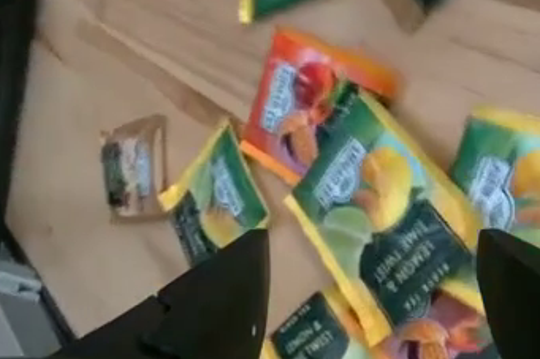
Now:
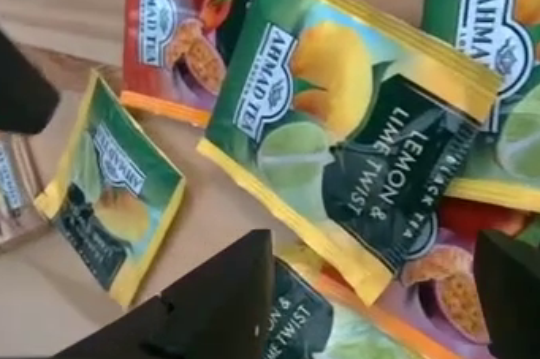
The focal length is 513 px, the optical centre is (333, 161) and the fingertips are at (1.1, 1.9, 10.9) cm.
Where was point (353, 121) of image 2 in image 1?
[390, 221]
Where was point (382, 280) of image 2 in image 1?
[384, 331]
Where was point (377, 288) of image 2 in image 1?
[380, 336]
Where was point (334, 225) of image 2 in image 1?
[362, 284]
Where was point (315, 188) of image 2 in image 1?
[356, 256]
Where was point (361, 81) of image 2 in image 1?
[402, 195]
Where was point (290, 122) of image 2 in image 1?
[350, 206]
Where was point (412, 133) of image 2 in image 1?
[426, 241]
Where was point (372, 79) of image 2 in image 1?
[409, 197]
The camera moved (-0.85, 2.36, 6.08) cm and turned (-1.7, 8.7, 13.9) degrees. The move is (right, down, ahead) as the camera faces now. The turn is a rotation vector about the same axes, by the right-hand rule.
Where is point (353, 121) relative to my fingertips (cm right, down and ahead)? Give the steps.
Same point in image 1: (390, 221)
Lens distortion: small
With the camera's turn undone = (390, 221) rotated by (1.7, -8.7, -13.9) degrees = (323, 199)
Disparity in y = 199 - 121 = 78 px
Pixels from centre = 199 - 161 = 38 px
Depth = (focal length × move down - pixels from centre × move ahead) / disparity = (513 × 2.36 - 38 × 6.08) / 78 = (1210.68 - 231.04) / 78 = 979.64 / 78 = 12.6 cm
Right of the camera = (x - centre x) × depth / focal length = (353 - 333) × 12.6 / 513 = 0.5 cm
Down from the camera = (y - centre y) × depth / focal length = (121 - 161) × 12.6 / 513 = -1.0 cm
From the fingertips = (right, down, depth) - fingertips = (0.5, -1.0, 12.6) - (1.1, 1.9, 10.9) = (-0.6, -2.9, 1.7) cm
Would the fingertips close on that exact spot? no
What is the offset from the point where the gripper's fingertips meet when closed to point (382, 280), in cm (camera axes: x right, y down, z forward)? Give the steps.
Same point in image 1: (384, 331)
Lens distortion: small
With the camera's turn undone = (384, 331) rotated by (1.7, -8.7, -13.9) degrees = (343, 305)
Disparity in x = 343 - 382 = -39 px
Pixels from centre = 343 - 333 = 10 px
Depth = (focal length × move right - pixels from centre × move ahead) / disparity = (513 × (-0.85) - 10 × 6.08) / (-39) = (-436.05 - 60.8) / (-39) = -496.85 / (-39) = 12.7 cm
Right of the camera = (x - centre x) × depth / focal length = (382 - 333) × 12.7 / 513 = 1.2 cm
Down from the camera = (y - centre y) × depth / focal length = (280 - 161) × 12.7 / 513 = 2.9 cm
From the fingertips = (right, down, depth) - fingertips = (1.2, 2.9, 12.7) - (1.1, 1.9, 10.9) = (0.1, 1.0, 1.8) cm
Would the fingertips close on that exact spot? maybe
